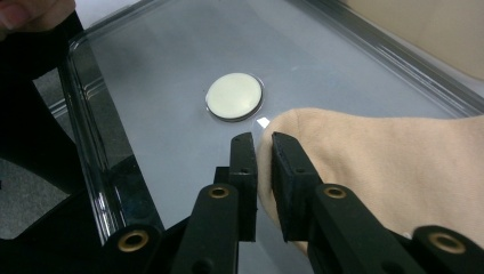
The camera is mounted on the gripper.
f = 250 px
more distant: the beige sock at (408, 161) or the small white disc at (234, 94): small white disc
